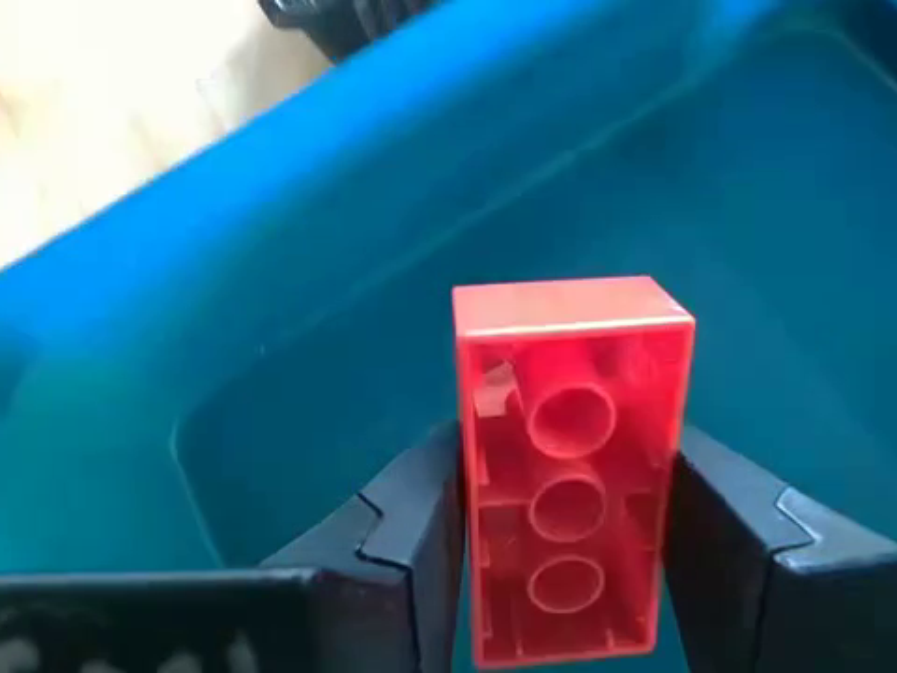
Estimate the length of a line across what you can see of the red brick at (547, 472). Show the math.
Actual size ≈ 3.0 cm
Edge pixels: (464, 478), (673, 465)
Size in the image = sqrt((673 - 464)^2 + (478 - 465)^2) = 209 px
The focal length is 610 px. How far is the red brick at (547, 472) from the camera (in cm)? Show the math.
Depth = focal length * actual size / size in the image = 610 * 3.0 / 209 = 8.8 cm
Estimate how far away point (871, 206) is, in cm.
17.1
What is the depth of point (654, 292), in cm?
9.3
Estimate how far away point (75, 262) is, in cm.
13.2
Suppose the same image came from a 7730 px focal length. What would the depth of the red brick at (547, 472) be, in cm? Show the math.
Depth = focal length * actual size / size in the image = 7730 * 3.0 / 209 = 111.0 cm
